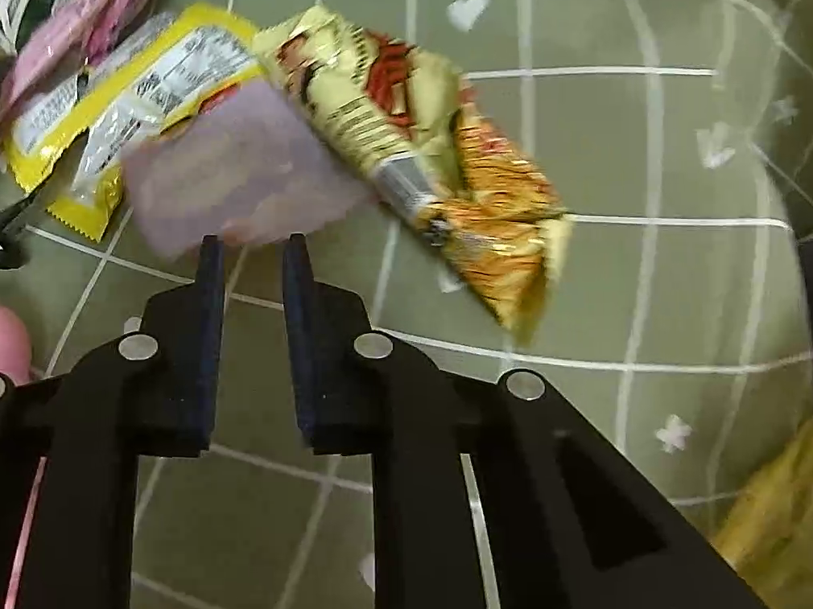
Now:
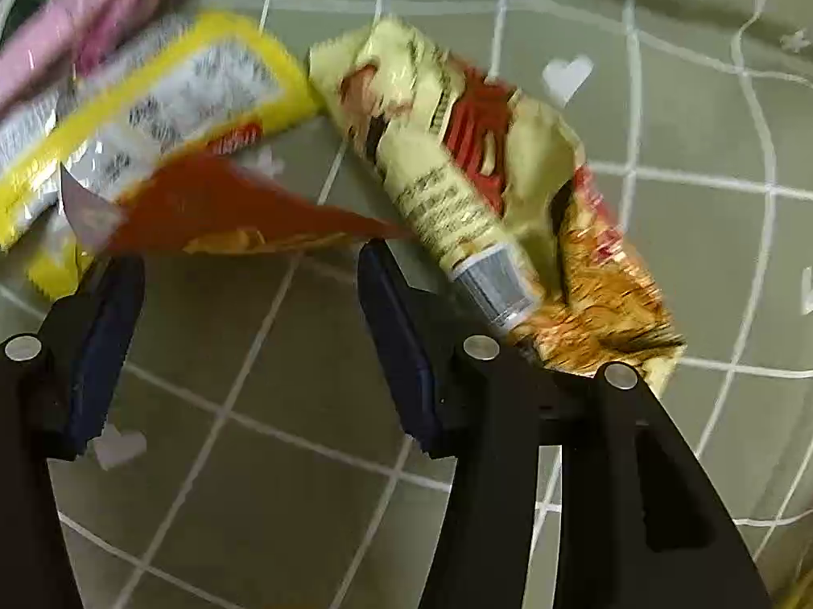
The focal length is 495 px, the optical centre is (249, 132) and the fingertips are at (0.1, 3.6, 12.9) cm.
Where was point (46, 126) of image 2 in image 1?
[69, 103]
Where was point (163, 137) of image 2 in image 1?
[165, 102]
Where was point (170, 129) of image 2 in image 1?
[170, 96]
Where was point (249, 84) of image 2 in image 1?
[229, 56]
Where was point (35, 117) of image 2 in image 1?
[59, 96]
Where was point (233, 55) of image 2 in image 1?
[215, 34]
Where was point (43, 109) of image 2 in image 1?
[64, 89]
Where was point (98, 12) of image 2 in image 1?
[101, 10]
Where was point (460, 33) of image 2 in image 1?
out of view
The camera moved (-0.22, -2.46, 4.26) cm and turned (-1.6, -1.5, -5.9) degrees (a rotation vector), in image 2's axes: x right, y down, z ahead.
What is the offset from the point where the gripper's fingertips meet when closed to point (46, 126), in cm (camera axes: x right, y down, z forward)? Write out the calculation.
Same point in image 1: (69, 103)
Lens distortion: too large to triangulate
Depth by eye ≈ 14.7 cm
Right of the camera ≈ -6.4 cm
Down from the camera ≈ -0.2 cm
Offset = (right, down, depth) − fingertips = (-6.4, -0.2, 14.7) − (0.1, 3.6, 12.9) = (-6.5, -3.8, 1.8) cm
Between the fingers? no
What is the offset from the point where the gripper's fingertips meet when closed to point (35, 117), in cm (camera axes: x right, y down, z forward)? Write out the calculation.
Same point in image 1: (59, 96)
Lens distortion: too large to triangulate
Depth by eye ≈ 15.1 cm
Right of the camera ≈ -7.0 cm
Down from the camera ≈ -0.5 cm
Offset = (right, down, depth) − fingertips = (-7.0, -0.5, 15.1) − (0.1, 3.6, 12.9) = (-7.1, -4.1, 2.2) cm
Between the fingers? no
